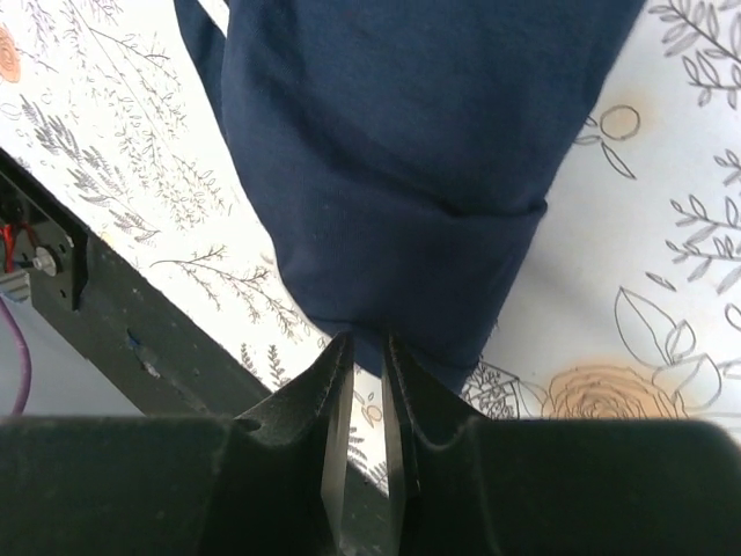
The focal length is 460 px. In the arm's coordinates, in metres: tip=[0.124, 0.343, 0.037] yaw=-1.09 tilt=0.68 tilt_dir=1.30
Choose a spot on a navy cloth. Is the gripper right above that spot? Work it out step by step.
Navy cloth: pixel (400, 133)
Going straight down, the gripper lands at: (393, 318)
Error right in the image ≈ 0.000 m
Error up in the image ≈ 0.063 m
Image right, in the arm's axes = (cos(yaw), sin(yaw)) = (cos(-1.09), sin(-1.09)) = (0.462, -0.887)
Image up, in the arm's axes = (-sin(yaw), cos(yaw)) = (0.887, 0.462)
Move = error right × image right + error up × image up = 0.000 × (0.462, -0.887) + 0.063 × (0.887, 0.462) = (0.056, 0.029) m
Target = tip + move = (0.124, 0.343) + (0.056, 0.029) = (0.180, 0.372) m
Distance to move = √(0.056² + 0.029²) = 0.063 m
Lined up (within 0.02 m)? 0.063 ≥ 0.02, so no
